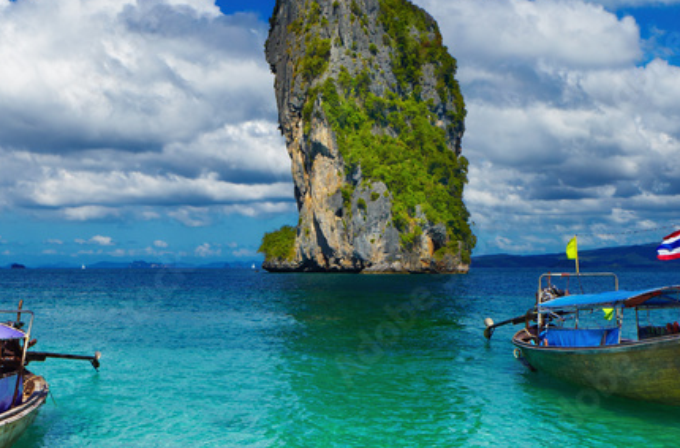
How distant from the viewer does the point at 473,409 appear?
17.2m

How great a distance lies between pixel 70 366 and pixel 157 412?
8900mm

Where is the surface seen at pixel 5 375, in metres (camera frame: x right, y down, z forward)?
(-6.38, 2.89, 12.27)

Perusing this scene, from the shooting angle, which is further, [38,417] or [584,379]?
[584,379]

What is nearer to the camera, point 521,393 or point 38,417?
point 38,417

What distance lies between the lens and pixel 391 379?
21280mm

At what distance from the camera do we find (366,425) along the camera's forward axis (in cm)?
1522

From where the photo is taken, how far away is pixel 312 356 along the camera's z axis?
25834 millimetres

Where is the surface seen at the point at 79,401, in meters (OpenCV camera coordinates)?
(-6.94, 4.74, 17.33)

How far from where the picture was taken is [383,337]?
105ft

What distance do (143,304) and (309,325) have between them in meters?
26.5

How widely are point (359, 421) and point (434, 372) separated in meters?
7.70

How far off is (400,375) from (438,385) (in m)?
1.73

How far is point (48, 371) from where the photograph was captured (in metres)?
22.3

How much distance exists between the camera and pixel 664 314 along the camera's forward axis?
46.0 metres

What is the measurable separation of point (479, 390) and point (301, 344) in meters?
11.4

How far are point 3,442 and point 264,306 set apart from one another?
4285 cm

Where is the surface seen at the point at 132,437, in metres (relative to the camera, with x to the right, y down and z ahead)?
(-4.36, 4.49, 13.64)

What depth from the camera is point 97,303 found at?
63.0m

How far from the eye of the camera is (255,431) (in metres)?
14.4
